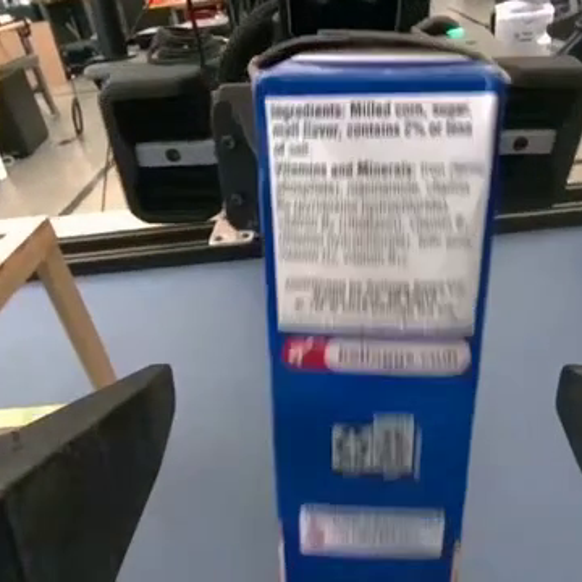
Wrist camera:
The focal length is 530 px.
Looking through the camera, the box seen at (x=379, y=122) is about 0.086 metres away.
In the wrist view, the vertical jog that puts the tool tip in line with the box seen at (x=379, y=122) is 0.053 metres up.
